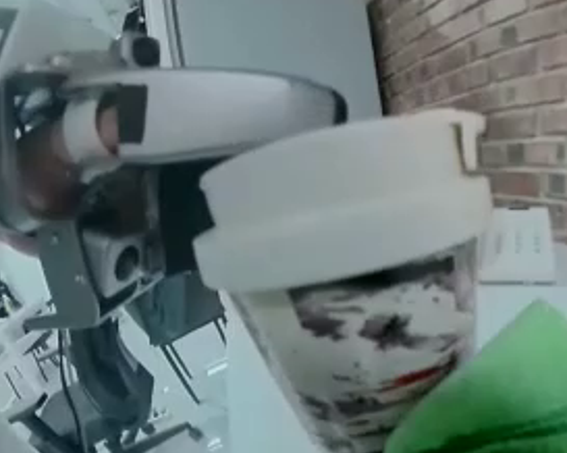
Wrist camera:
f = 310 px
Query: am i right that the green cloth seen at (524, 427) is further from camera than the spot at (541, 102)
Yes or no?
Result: No.
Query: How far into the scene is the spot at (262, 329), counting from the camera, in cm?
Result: 8.0 centimeters.
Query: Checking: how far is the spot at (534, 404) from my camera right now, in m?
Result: 0.061 meters.
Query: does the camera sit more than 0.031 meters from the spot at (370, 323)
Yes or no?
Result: Yes.
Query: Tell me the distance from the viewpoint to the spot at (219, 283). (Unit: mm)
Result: 79 millimeters.
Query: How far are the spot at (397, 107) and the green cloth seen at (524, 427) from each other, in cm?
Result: 102.8 centimeters.
